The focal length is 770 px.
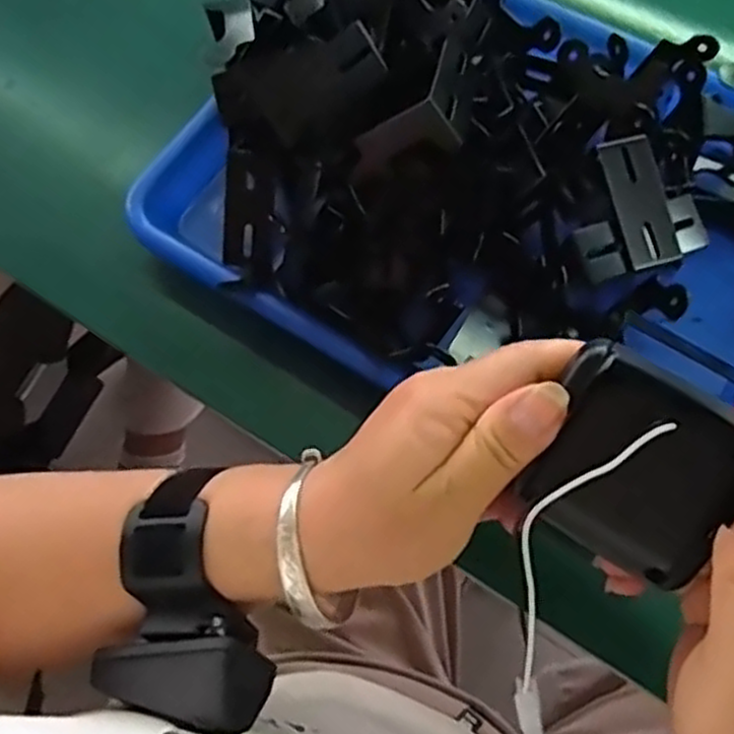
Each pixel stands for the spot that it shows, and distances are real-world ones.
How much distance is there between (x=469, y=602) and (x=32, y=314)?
0.616 meters

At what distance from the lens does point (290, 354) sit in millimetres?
494

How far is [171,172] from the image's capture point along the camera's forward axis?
419 mm

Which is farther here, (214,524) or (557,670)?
(557,670)

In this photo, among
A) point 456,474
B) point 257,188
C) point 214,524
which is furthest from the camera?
point 257,188

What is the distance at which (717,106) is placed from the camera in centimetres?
35.1

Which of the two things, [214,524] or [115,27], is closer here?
[214,524]

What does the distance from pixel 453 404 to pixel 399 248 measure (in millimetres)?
125

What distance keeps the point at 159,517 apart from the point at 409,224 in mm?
168

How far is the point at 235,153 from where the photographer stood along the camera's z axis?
39.8 centimetres

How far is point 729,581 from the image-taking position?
0.230 m

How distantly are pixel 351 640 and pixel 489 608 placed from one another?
0.455 m

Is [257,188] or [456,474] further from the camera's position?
[257,188]

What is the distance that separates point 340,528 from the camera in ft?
0.900

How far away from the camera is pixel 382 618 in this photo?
56.6cm

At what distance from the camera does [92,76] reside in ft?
2.500

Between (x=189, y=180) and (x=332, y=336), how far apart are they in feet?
0.396

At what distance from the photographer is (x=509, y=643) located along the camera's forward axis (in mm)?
945

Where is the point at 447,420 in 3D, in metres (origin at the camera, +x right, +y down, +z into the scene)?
(0.027, 0.017, 0.257)

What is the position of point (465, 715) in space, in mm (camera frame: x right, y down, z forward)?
(60, 206, 466)

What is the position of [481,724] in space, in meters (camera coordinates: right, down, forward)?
(0.070, 0.211, 0.465)

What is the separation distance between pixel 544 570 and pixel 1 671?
244 mm

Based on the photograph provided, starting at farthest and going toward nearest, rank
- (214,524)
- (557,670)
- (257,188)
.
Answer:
(557,670) → (257,188) → (214,524)
